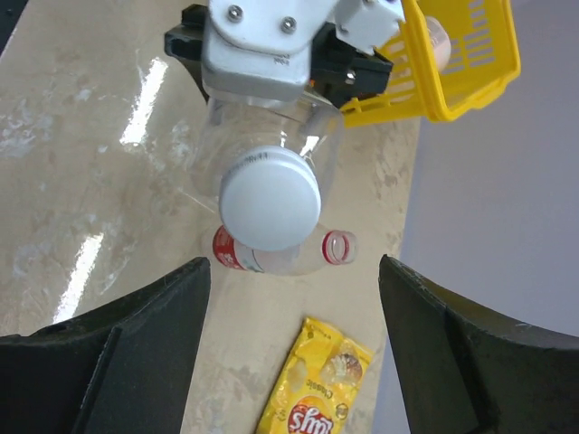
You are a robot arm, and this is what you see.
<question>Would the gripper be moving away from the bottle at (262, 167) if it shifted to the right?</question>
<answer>yep</answer>
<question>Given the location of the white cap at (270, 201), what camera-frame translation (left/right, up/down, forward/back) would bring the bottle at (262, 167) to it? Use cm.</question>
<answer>0.2 centimeters to the right, 1.2 centimeters down, 0.4 centimeters forward</answer>
